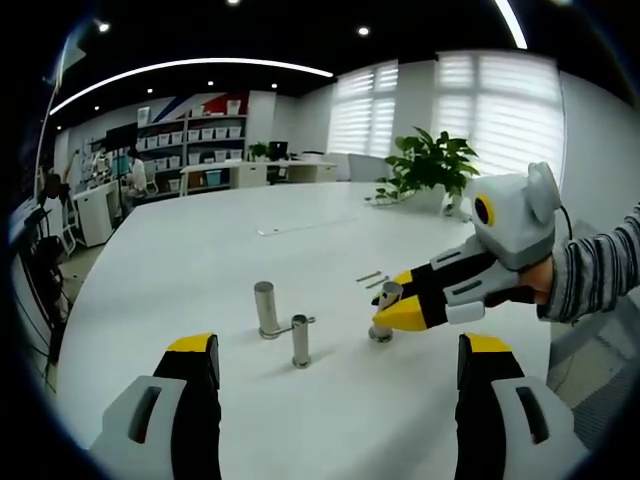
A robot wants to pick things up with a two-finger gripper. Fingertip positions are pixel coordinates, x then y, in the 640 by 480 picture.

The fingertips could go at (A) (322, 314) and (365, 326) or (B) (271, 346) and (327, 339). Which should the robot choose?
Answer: B

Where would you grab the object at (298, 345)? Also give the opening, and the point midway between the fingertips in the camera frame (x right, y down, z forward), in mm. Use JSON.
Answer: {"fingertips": [[280, 342], [319, 342]], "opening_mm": 35, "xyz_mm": [-30, 86, 171]}

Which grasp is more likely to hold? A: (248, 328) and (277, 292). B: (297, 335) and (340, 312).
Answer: A

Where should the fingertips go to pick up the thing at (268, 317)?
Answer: [[241, 316], [290, 302]]

